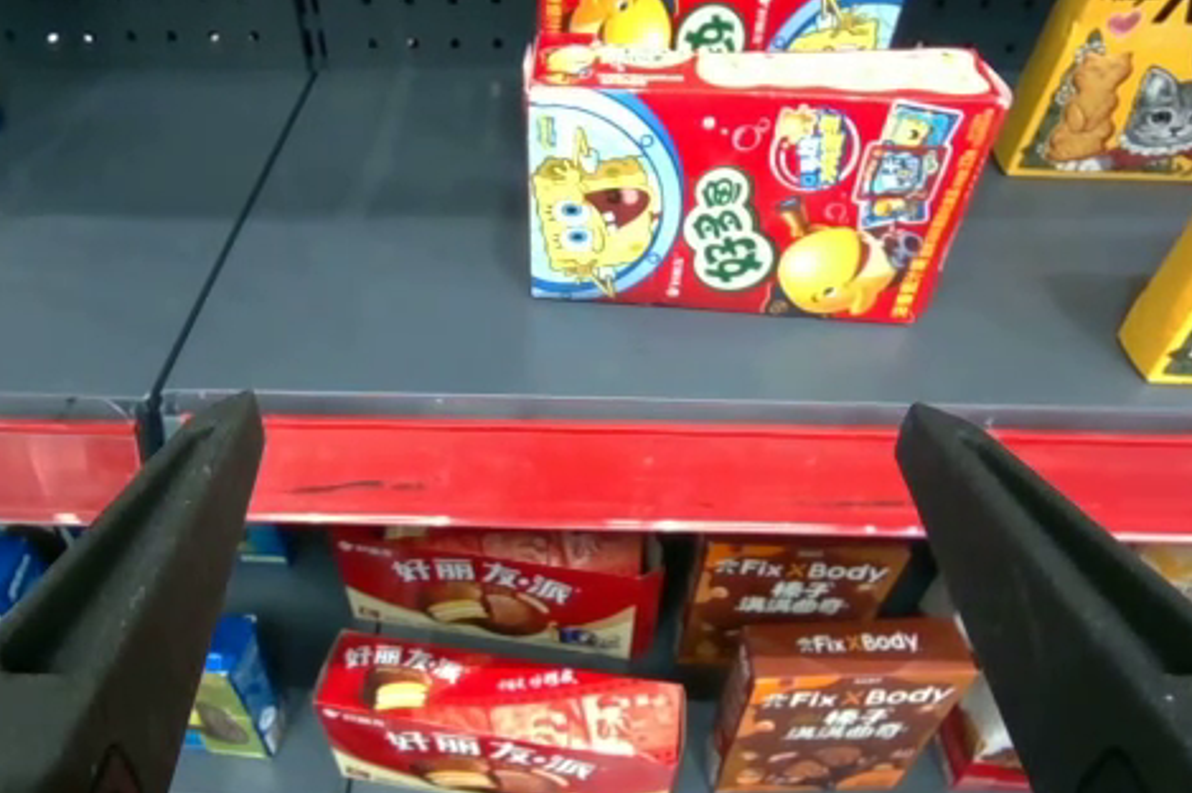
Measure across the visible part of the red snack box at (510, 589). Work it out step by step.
True span ~ 27.5 cm
Edge pixels: (347, 582), (659, 597)
Apparent span = sqrt((659 - 347)**2 + (597 - 582)**2) = 312 px
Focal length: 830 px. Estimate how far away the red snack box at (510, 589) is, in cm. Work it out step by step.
Depth = focal length * true span / apparent span = 830 * 27.5 / 312 = 73.2 cm
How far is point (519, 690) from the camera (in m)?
0.641
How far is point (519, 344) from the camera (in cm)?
32.8
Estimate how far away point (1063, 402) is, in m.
0.307
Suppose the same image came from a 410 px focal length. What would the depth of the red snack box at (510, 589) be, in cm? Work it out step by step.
Depth = focal length * true span / apparent span = 410 * 27.5 / 312 = 36.1 cm
